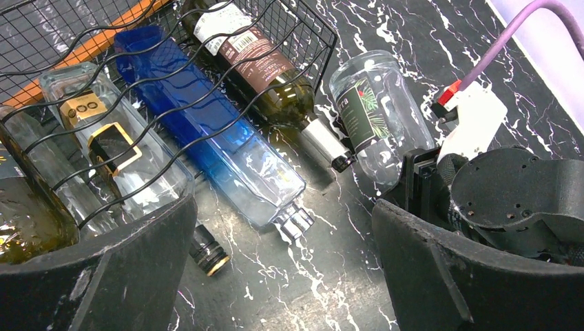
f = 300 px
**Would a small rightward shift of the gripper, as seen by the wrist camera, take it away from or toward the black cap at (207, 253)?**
away from

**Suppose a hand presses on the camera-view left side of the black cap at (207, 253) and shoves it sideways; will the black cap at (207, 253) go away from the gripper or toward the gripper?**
toward the gripper

